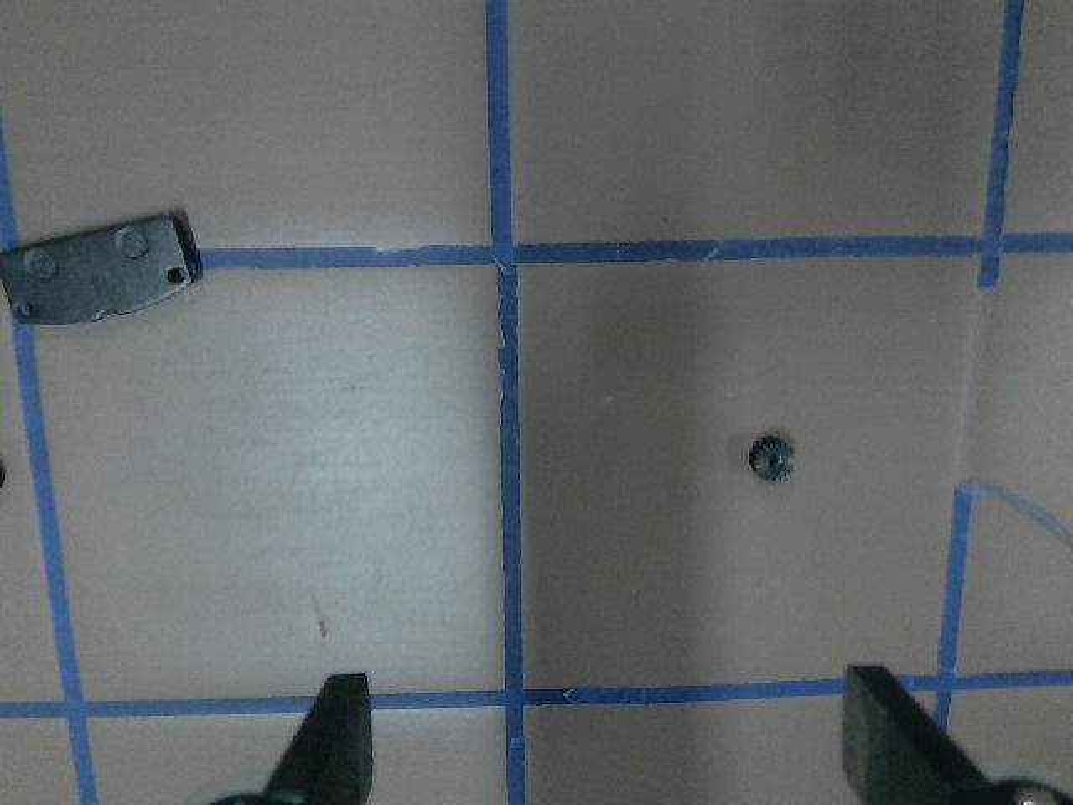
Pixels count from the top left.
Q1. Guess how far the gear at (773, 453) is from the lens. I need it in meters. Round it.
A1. 0.40 meters

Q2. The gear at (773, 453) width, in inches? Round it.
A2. 1 inch

